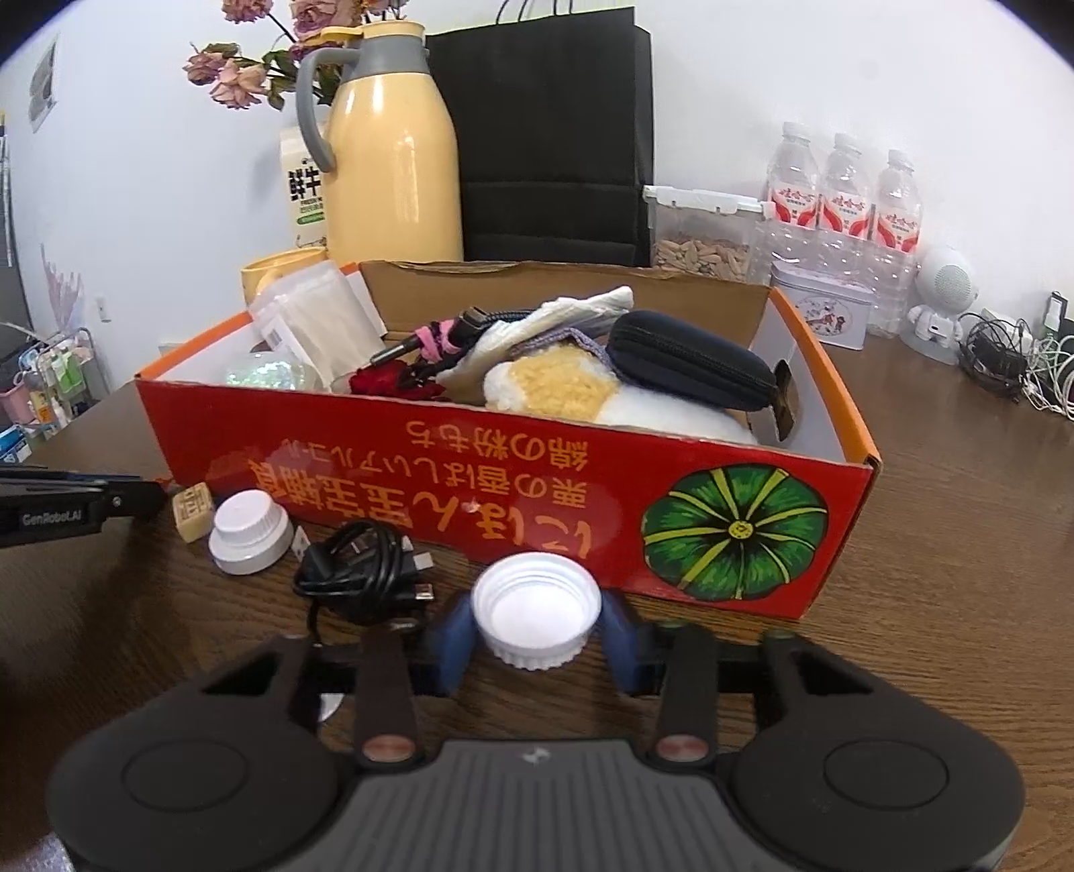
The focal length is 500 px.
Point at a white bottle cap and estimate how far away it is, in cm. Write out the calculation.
Location: (535, 614)
Edges: (520, 553), (558, 667)
Size in the image = sqrt((558 - 520)**2 + (667 - 553)**2) = 120 px
Physical size ~ 3.7 cm
Depth = focal length * physical size / size in the image = 500 * 3.7 / 120 = 15.4 cm
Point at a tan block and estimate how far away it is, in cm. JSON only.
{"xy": [193, 510], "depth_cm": 20.3}
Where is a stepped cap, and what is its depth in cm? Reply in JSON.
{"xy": [246, 530], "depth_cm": 18.3}
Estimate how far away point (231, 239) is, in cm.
76.5
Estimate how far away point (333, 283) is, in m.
0.283
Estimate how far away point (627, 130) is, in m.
0.391
